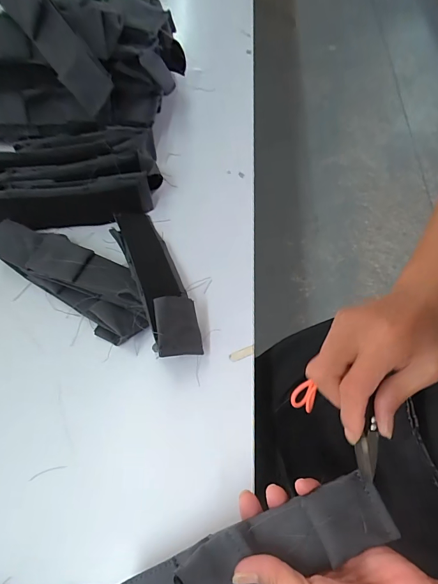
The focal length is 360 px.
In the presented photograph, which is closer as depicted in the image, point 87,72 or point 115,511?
point 115,511

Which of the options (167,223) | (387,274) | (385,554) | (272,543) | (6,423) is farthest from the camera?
(387,274)

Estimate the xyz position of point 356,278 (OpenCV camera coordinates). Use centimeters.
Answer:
(52.1, -3.6, 135.2)

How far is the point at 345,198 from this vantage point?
1555mm

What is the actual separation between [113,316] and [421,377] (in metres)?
0.275

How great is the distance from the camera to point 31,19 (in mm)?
486

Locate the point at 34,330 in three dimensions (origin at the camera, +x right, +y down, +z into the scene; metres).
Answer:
(-0.190, 0.044, 0.377)

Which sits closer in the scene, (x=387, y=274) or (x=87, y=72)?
(x=87, y=72)

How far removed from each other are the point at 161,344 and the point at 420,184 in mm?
1628

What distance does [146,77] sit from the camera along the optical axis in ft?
1.653

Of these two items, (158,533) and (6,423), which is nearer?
(158,533)

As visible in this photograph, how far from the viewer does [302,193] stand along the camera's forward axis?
151.1cm

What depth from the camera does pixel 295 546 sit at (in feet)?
0.662

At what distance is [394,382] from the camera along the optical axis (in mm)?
219

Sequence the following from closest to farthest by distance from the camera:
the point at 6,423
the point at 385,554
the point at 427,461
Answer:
the point at 385,554
the point at 427,461
the point at 6,423

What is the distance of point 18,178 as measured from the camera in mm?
437

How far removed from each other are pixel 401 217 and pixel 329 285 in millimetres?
464

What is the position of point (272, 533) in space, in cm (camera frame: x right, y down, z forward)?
(3.5, 16.1, 20.9)

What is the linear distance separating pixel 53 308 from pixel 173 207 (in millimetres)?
185

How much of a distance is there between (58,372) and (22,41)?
1.359 ft

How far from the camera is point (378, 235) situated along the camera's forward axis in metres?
1.453

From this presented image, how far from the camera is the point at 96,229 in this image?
451 mm

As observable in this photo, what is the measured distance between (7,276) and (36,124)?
0.212m
